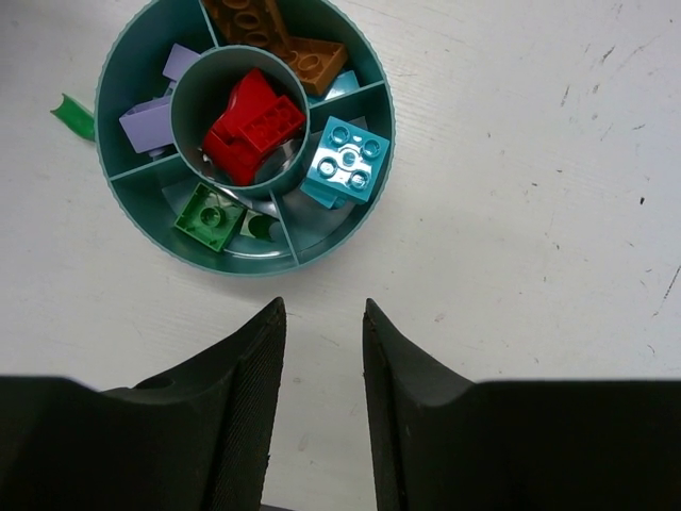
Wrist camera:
Please say which is closer to the gripper's fingertips: the small green lego at <211, 218> or the blue brick at <351, 154>.
Answer: The blue brick.
Is the teal divided bowl at <152, 191> left or right of the fingertips from this viewpoint?
Answer: Left.
